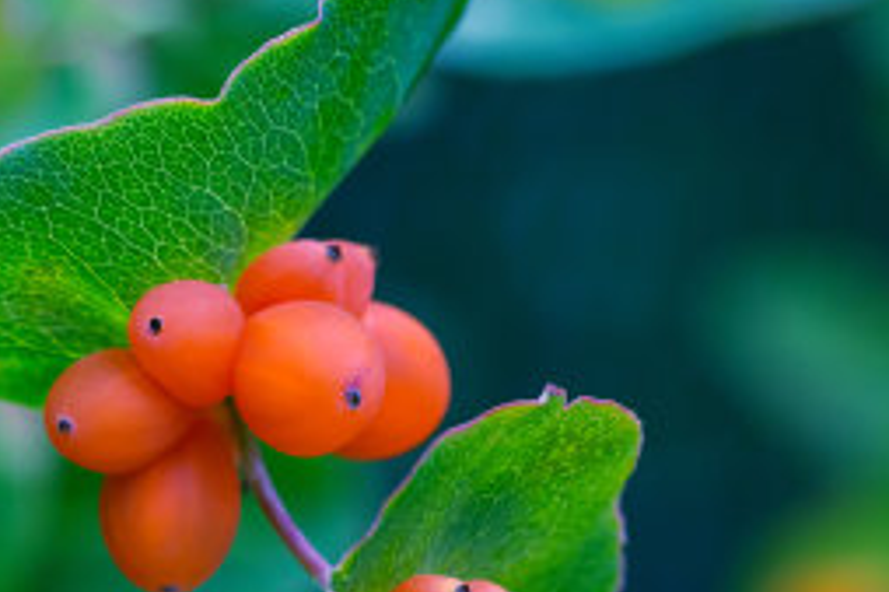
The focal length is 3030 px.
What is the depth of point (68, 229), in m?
0.161
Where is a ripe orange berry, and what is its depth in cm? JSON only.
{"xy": [176, 513], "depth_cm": 16.1}
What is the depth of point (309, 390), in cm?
15.8
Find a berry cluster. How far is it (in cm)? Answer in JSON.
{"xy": [271, 380], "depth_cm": 15.8}
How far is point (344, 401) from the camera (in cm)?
15.8
